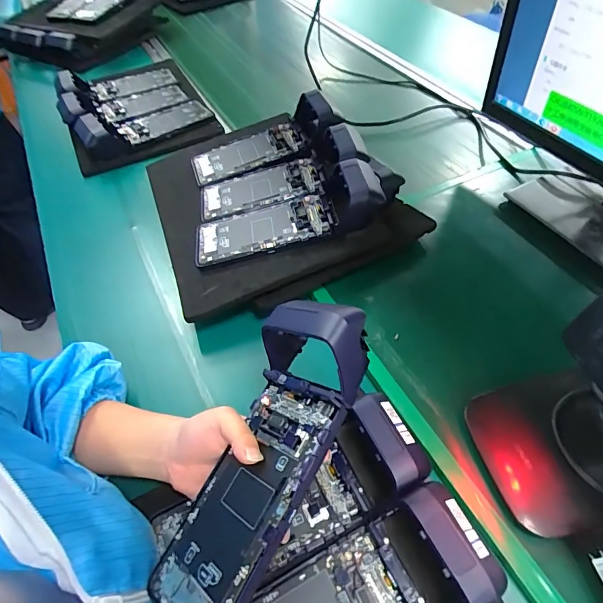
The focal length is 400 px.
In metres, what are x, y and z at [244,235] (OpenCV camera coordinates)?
(-0.068, -0.079, 0.482)

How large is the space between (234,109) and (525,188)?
710 millimetres

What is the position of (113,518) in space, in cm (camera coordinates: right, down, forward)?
(-12.3, 14.2, 26.4)

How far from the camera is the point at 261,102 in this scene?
3.162 feet

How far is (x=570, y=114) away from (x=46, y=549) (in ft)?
2.081

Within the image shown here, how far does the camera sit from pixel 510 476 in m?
0.335

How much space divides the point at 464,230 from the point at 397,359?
239 mm

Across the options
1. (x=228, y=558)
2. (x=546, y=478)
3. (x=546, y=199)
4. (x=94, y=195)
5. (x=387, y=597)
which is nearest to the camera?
(x=228, y=558)

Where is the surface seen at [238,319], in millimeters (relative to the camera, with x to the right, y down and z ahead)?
(-73, 21, 471)

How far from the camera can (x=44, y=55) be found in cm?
86.2

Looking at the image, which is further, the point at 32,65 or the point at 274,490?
the point at 32,65

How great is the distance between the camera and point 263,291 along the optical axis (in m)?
0.444

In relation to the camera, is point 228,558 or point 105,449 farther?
point 105,449

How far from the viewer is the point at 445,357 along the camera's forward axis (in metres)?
0.421

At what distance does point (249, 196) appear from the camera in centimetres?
52.1

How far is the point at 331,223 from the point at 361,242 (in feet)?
0.133

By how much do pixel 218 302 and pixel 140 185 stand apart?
0.307 m

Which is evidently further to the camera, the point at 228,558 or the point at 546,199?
the point at 546,199

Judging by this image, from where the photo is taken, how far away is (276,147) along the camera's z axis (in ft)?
1.899

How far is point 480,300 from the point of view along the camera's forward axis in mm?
476

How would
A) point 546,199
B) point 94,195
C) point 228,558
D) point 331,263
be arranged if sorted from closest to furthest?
point 228,558
point 331,263
point 546,199
point 94,195

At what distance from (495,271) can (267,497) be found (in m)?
0.403

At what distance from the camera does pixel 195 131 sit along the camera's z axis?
2.268ft
